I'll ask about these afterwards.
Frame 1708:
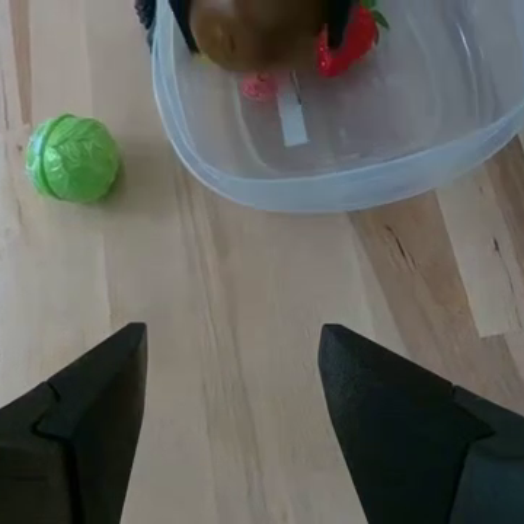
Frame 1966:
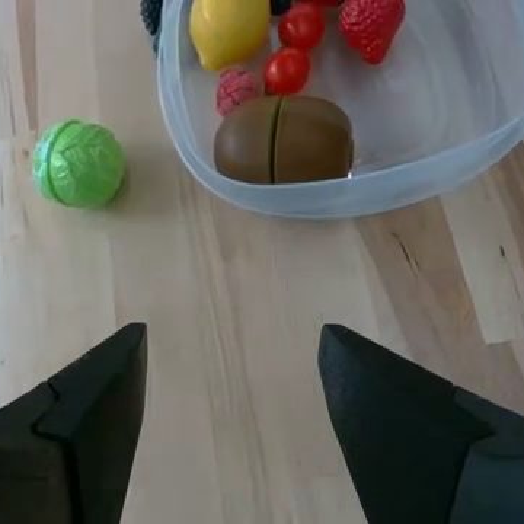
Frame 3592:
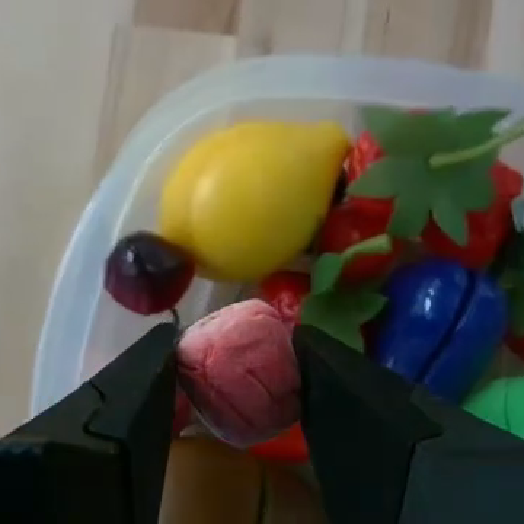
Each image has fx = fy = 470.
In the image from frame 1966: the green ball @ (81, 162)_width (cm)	4.9
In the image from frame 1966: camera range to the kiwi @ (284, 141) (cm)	20.8
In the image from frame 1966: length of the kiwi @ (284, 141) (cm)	6.3
